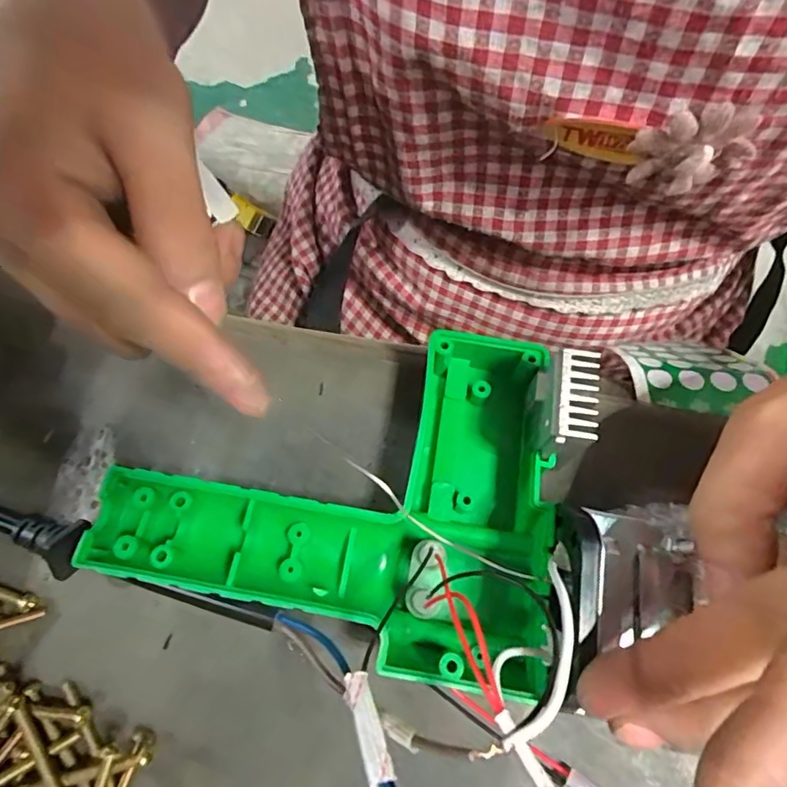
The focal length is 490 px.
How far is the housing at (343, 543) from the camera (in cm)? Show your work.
Edge pixels: (79, 543), (555, 540)
Actual span ≈ 17.4 cm
Apparent span = √((555 - 79)² + (543 - 540)²) = 476 px
Depth = focal length × actual span / apparent span = 490 × 17.4 / 476 = 17.9 cm
